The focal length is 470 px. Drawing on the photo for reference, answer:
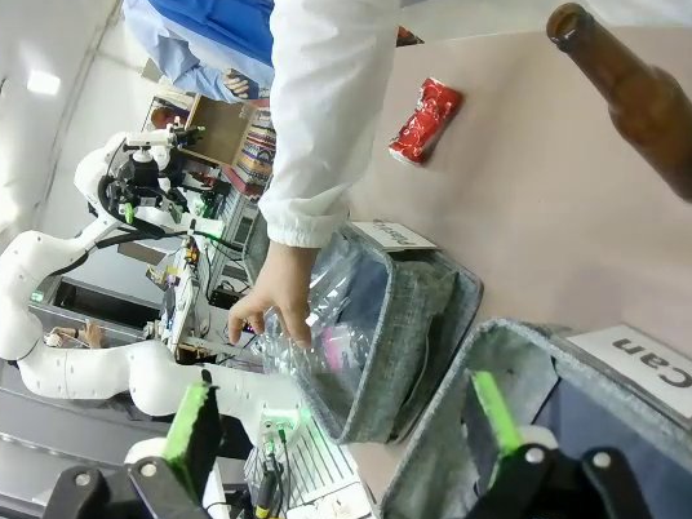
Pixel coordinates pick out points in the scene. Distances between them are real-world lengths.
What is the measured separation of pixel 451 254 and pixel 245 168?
6.181 ft

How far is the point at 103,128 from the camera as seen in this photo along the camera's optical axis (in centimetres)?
503.4

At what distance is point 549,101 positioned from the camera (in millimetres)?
450

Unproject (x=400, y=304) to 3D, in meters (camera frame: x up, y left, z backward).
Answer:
(-0.042, -0.052, -0.437)

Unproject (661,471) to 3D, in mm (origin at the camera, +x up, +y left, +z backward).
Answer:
(-145, -217, -243)

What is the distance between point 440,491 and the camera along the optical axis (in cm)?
39.2

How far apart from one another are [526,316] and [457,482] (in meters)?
0.168

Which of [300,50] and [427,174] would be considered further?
[427,174]

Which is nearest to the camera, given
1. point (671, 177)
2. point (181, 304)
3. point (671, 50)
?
point (671, 177)

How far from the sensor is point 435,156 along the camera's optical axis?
619 mm

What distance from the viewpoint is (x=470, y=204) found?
52.6cm

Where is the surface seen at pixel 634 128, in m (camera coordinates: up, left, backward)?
(0.076, -0.170, -0.229)

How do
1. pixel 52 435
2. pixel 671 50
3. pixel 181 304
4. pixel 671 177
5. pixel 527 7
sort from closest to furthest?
pixel 671 177
pixel 671 50
pixel 527 7
pixel 181 304
pixel 52 435

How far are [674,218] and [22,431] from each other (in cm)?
480.4

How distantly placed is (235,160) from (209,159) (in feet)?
0.495

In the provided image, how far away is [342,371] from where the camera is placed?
64.5 centimetres

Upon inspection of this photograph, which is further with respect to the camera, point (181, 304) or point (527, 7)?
point (181, 304)

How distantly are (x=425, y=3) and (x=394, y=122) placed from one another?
2.301m

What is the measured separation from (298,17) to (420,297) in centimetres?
28.9

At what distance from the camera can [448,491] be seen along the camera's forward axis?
39.4 cm

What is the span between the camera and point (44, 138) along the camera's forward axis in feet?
13.826

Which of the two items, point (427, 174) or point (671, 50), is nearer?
point (671, 50)

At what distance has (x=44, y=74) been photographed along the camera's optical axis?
12.070ft
